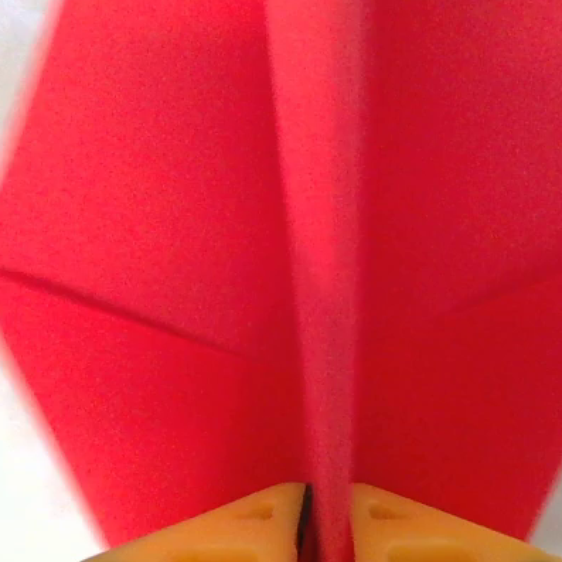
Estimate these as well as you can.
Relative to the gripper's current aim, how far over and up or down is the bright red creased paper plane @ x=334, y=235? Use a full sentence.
Lining the jaws up with the bright red creased paper plane @ x=334, y=235 requires a translation of 0.2 cm to the right and 4.4 cm up.
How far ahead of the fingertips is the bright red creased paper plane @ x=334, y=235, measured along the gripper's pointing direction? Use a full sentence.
Along the gripper's pointing direction, the bright red creased paper plane @ x=334, y=235 lies ahead of the fingertips by 1.3 cm.
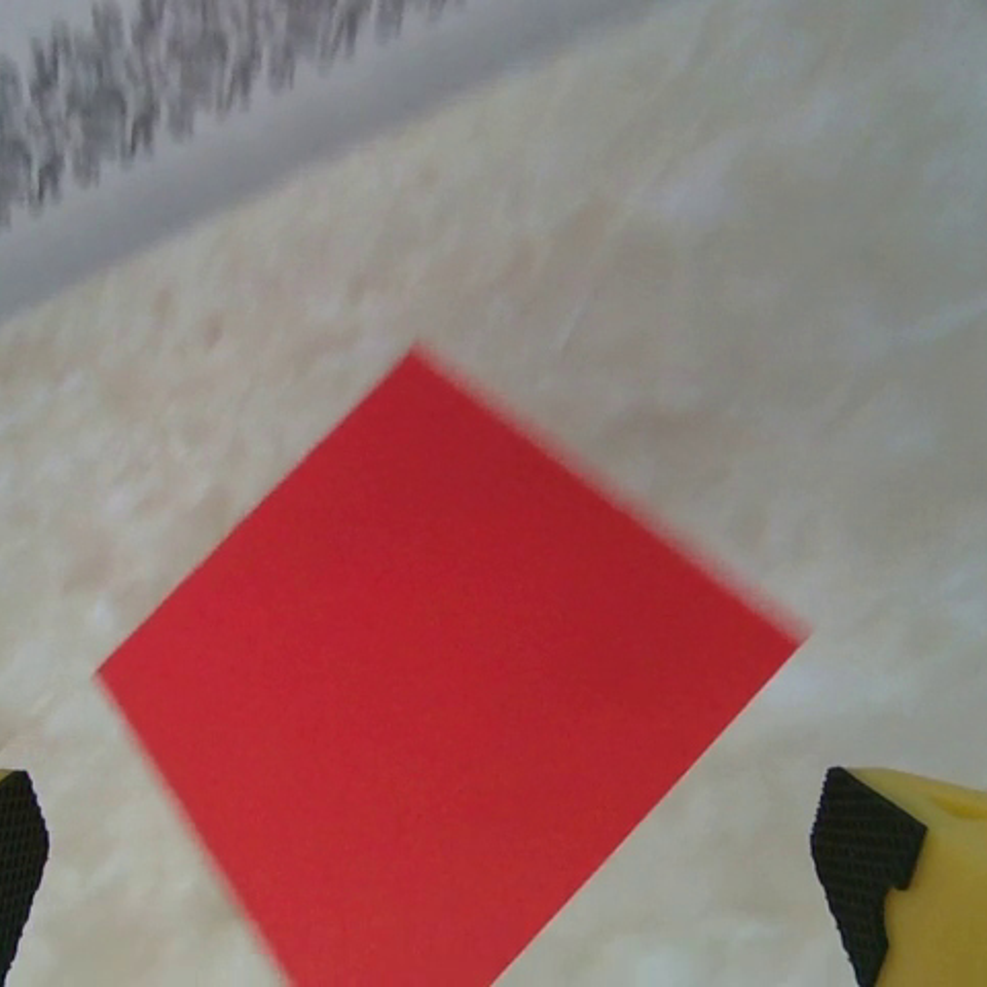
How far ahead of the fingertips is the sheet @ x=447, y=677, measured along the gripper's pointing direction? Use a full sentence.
Along the gripper's pointing direction, the sheet @ x=447, y=677 lies ahead of the fingertips by 16.4 cm.
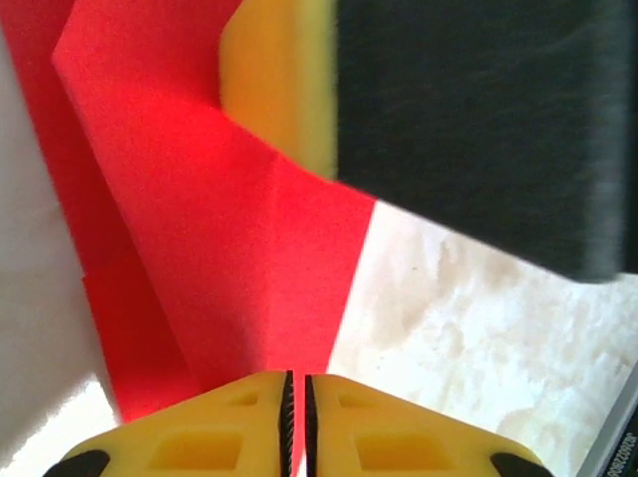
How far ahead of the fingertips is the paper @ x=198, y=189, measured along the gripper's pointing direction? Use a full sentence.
Along the gripper's pointing direction, the paper @ x=198, y=189 lies ahead of the fingertips by 3.5 cm.
